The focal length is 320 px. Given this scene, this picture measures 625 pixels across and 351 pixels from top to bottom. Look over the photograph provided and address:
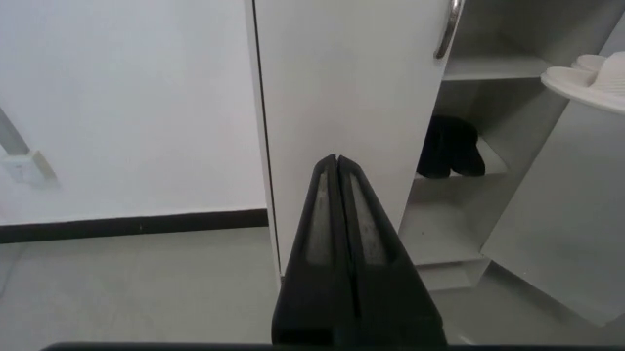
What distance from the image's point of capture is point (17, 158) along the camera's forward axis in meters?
0.725

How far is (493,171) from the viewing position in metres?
0.660

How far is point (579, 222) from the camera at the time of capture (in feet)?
1.843

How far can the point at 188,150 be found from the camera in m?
0.780

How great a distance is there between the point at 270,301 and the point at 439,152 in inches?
21.06

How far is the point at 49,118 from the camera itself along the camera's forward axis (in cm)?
69.5

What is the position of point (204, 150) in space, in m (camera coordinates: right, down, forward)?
(-0.263, -0.062, 0.784)

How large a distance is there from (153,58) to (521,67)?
2.201 feet

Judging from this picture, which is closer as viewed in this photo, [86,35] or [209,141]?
[86,35]

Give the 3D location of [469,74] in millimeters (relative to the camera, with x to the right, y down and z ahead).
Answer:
(245, -157, 501)

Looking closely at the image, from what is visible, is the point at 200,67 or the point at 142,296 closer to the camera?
the point at 200,67

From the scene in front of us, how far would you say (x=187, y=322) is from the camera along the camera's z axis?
0.762 m

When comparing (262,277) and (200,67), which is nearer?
(200,67)

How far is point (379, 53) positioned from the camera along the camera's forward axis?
39.6 cm

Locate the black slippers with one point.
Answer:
(451, 147)

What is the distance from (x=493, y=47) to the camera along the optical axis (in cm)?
60.0

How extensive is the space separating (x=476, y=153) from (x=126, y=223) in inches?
36.21

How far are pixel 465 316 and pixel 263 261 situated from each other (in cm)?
53.3

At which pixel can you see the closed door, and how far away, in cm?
[340, 79], 41.0 cm
